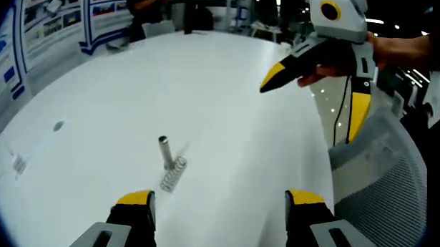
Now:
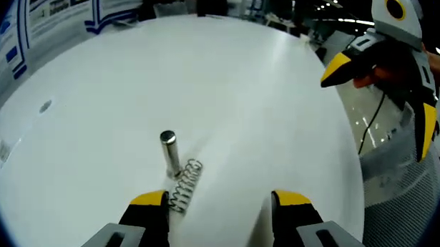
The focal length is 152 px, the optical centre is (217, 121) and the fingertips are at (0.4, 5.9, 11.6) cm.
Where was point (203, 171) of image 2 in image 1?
[187, 166]
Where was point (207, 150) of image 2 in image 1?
[192, 150]
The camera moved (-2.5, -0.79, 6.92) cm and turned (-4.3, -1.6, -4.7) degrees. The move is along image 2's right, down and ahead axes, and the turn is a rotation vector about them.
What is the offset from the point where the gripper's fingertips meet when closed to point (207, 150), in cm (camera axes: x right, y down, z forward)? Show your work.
In image 1: (192, 150)
Lens distortion: small
Corrected for the turn = (192, 150) rotated by (4.3, 1.6, 4.7) degrees = (195, 136)
Disparity in y = 136 - 150 = -14 px
Pixels from centre = 136 - 121 = 15 px
Depth = (focal length * move down - pixels from centre * move ahead) / disparity = (152 * (-0.79) - 15 * 6.92) / (-14) = (-120.08 - 103.8) / (-14) = -223.88 / (-14) = 16.0 cm
Right of the camera = (x - centre x) * depth / focal length = (207 - 217) * 16.0 / 152 = -1.1 cm
Down from the camera = (y - centre y) * depth / focal length = (150 - 121) * 16.0 / 152 = 3.1 cm
From the fingertips = (right, down, depth) - fingertips = (-1.1, 3.1, 16.0) - (0.4, 5.9, 11.6) = (-1.5, -2.8, 4.4) cm
Would the fingertips close on that exact spot? no
